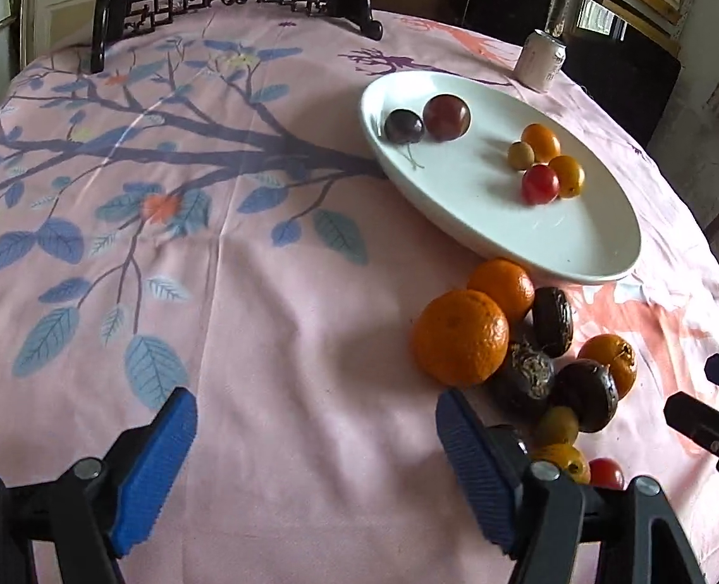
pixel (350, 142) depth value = 28.1 centimetres
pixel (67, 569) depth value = 3.9 centimetres
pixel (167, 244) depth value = 19.5 centimetres
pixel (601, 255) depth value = 26.3 centimetres
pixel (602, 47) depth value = 157.3 centimetres
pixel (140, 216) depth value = 20.3 centimetres
